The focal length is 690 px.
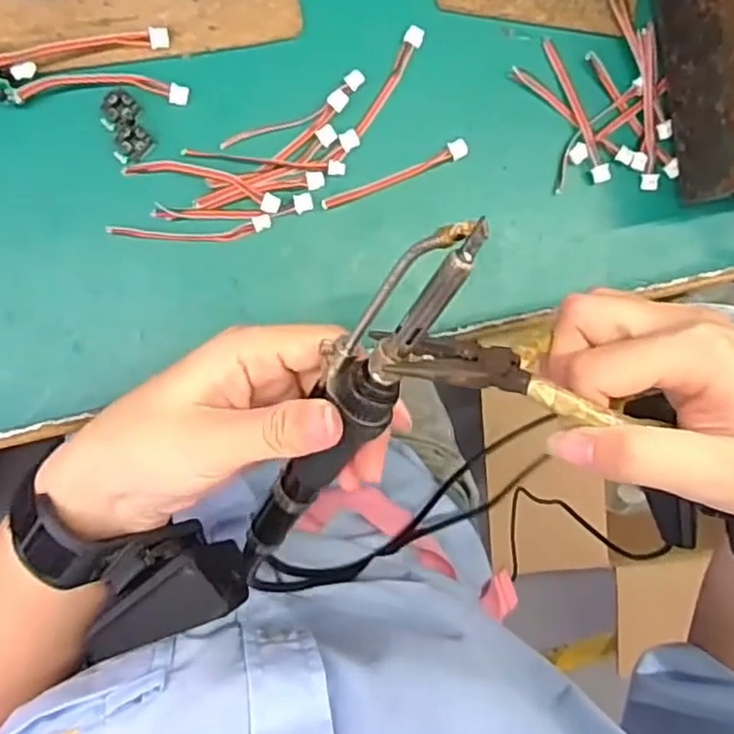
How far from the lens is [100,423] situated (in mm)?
263

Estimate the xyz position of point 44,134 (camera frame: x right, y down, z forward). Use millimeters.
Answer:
(-148, -106, 314)

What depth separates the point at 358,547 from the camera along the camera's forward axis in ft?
1.417

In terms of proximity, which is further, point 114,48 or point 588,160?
point 588,160

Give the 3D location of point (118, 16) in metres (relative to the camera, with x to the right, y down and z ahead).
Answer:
(-0.114, -0.161, 0.315)

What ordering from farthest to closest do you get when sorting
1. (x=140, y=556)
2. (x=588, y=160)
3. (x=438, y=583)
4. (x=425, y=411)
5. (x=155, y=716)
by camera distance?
(x=425, y=411) > (x=438, y=583) > (x=588, y=160) > (x=140, y=556) > (x=155, y=716)

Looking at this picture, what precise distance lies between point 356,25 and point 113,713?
0.314 m

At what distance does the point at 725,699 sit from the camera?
0.321 meters

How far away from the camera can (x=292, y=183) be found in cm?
32.9

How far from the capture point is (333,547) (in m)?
0.422

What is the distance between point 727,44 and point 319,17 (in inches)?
7.26

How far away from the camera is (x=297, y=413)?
233mm

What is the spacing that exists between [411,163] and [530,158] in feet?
0.201

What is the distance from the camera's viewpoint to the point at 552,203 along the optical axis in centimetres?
35.0

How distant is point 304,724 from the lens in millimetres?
254

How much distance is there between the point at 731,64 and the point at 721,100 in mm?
15

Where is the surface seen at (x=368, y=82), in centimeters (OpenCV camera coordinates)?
(0.1, -13.7, 33.0)

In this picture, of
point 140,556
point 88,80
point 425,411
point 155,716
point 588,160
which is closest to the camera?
point 155,716

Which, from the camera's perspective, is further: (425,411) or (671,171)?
(425,411)

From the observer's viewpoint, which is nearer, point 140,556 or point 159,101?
point 140,556

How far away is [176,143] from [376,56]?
104mm

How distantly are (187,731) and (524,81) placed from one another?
322 millimetres

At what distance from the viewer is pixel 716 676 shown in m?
0.334
